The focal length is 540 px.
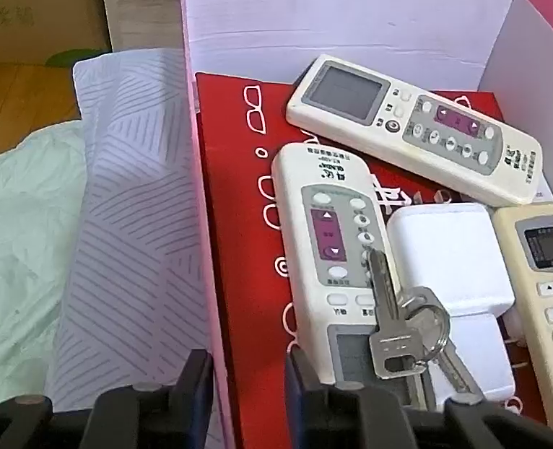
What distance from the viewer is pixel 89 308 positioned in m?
0.249

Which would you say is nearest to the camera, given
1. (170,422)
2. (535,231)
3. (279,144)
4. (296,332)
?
(170,422)

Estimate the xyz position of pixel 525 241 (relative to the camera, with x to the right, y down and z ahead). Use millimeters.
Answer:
(124, 8, 249)

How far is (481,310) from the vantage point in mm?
236

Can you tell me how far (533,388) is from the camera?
8.96 inches

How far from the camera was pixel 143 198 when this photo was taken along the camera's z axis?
0.289 metres

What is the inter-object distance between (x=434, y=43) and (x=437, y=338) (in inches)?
7.59

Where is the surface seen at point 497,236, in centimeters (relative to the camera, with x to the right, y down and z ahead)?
(11.3, 0.5, 25.9)

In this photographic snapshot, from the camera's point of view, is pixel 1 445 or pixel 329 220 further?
pixel 329 220

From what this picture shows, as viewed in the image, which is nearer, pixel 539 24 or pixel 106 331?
pixel 106 331

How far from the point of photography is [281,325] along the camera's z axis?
0.743 ft

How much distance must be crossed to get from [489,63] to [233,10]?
0.587 feet

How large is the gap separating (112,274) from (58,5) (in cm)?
64.8

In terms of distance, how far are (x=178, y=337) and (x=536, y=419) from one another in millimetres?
173

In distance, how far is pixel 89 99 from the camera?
1.247ft

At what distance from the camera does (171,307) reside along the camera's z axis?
25.0 centimetres

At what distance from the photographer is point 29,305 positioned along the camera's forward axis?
1.974 feet

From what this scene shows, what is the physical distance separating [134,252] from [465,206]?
16.9 cm

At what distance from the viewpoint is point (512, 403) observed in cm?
22.5

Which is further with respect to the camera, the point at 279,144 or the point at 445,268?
the point at 279,144

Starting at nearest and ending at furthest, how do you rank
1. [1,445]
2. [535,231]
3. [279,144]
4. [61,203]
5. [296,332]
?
[1,445] → [296,332] → [535,231] → [279,144] → [61,203]

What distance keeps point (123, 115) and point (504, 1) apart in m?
0.254

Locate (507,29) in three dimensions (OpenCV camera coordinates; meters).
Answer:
(0.150, -0.125, 0.309)
